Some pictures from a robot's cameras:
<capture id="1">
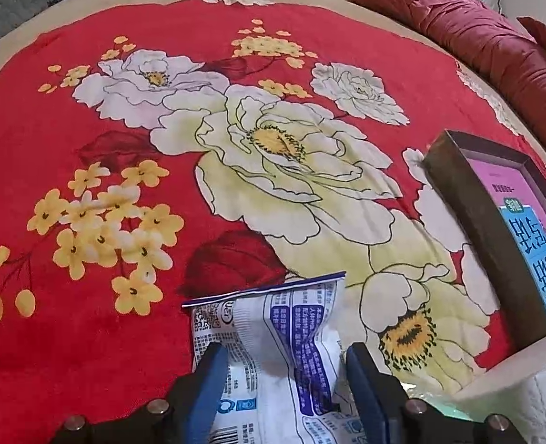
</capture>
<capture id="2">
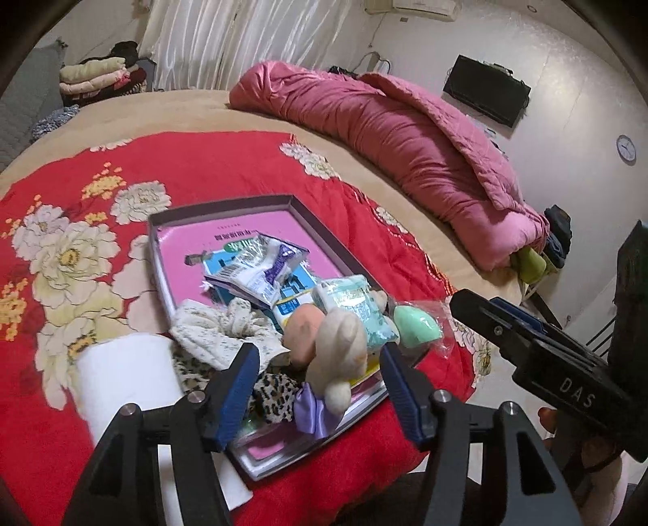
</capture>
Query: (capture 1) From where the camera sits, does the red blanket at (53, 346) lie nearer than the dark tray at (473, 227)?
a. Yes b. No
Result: a.
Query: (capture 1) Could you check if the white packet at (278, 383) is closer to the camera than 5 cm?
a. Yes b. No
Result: b.
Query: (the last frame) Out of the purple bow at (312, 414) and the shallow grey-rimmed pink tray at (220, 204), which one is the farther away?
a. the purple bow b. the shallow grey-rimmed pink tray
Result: b.
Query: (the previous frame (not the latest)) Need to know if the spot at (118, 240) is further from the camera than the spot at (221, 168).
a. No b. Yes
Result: a.
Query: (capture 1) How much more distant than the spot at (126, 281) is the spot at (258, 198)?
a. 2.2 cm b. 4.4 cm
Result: b.
